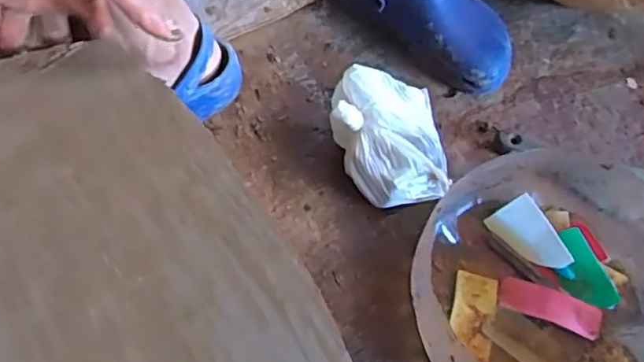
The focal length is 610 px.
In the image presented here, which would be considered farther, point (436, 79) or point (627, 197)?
point (436, 79)

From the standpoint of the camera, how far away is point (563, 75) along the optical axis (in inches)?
29.22

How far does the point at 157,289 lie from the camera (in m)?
0.390

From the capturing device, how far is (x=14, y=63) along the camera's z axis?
451 mm

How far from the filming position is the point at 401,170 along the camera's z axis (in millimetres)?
629

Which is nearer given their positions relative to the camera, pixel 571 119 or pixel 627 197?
pixel 627 197

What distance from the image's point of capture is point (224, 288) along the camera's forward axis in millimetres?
394

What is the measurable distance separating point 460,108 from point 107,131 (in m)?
0.437

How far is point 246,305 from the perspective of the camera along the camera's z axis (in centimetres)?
39.1

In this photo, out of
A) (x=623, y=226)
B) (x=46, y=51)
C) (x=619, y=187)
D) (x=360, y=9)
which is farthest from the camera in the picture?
(x=360, y=9)

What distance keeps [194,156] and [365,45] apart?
1.248 ft

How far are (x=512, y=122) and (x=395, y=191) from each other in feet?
0.623

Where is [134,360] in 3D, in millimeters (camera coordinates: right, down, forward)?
(-114, 110, 370)

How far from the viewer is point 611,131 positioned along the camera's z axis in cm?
71.1

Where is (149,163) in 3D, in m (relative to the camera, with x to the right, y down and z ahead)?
(-0.121, -0.012, 0.427)

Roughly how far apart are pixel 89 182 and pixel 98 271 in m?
0.064

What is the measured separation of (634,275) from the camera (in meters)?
0.600

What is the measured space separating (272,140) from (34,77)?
0.964ft

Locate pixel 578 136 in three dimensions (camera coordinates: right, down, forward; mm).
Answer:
(300, -52, 704)

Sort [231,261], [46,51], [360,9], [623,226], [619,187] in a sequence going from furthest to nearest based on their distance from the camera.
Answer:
[360,9], [623,226], [619,187], [46,51], [231,261]

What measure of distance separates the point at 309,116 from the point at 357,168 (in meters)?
0.108

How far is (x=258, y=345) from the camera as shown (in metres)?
0.381

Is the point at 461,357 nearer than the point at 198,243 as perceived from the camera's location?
No
